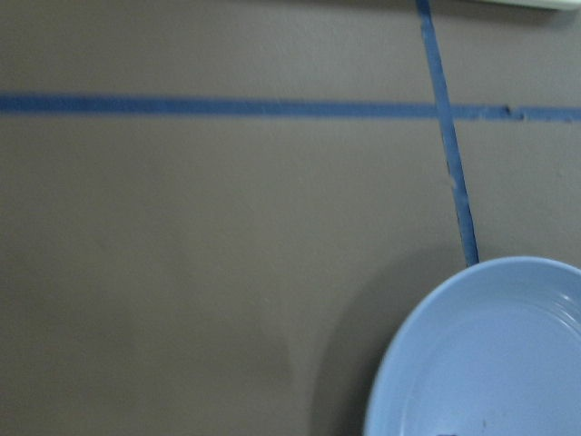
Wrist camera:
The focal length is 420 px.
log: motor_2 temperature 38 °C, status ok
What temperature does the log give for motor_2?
38 °C
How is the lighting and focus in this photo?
Dim and somewhat blurry
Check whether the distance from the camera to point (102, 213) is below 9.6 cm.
no
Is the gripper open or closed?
Can't tell; no gripper is in view
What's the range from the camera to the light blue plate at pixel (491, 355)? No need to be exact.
23 cm
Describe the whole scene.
A light blue plate or shallow dish is partly in view at the bottom right, on a dull brownish-grey surface. Two strips of blue tape cross on the surface, one running across the photo and the other running down towards the dish. The edge of a pale object shows at the top right.
